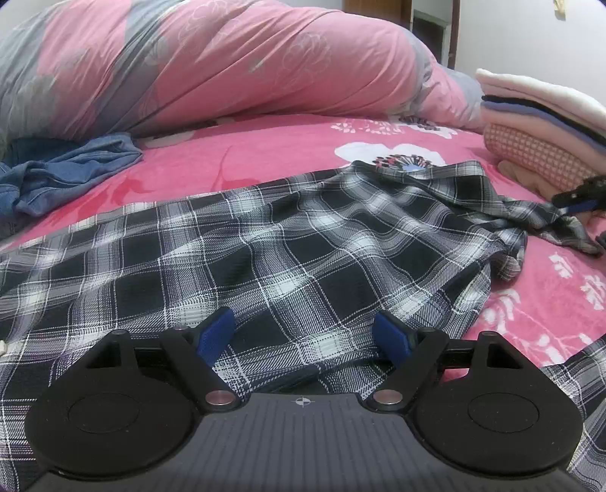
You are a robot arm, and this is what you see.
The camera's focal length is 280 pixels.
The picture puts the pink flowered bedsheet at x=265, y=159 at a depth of 34.7 cm.
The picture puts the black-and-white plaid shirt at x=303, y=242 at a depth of 19.1 cm.
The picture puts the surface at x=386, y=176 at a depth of 29.1 cm.
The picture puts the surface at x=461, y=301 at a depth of 13.9 cm.
